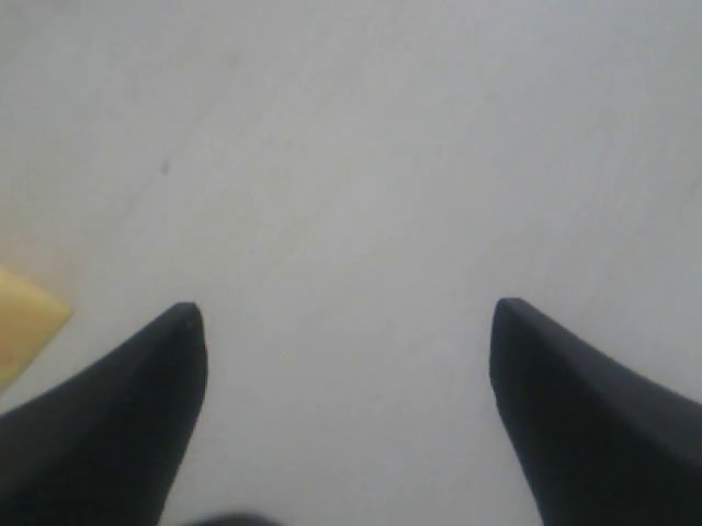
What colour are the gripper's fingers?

The gripper's fingers are black.

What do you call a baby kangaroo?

A joey

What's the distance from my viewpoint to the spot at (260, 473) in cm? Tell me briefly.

Approximately 18.3 cm.

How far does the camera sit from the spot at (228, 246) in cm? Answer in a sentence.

I'd estimate 18.9 cm.

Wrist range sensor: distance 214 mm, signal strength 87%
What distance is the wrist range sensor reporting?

214 mm

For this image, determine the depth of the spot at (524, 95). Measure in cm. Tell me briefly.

Around 21.0 cm.

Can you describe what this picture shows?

A blurry view of a pale grey surface with two dark gripper fingers at the bottom, part of a yellow object at the left edge, and a bit of something dark at the bottom edge.

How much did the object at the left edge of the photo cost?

The photo doesn't show what that object cost, so I can't tell.

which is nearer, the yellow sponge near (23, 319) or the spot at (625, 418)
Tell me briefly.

The spot at (625, 418), it seems.

